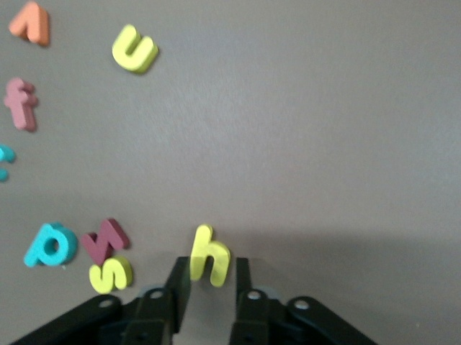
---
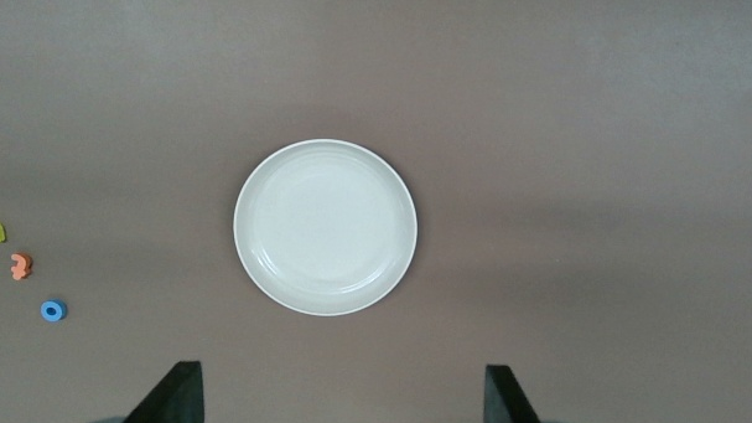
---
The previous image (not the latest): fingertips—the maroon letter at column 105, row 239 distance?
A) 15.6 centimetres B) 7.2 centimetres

B

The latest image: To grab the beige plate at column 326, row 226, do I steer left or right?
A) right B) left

B

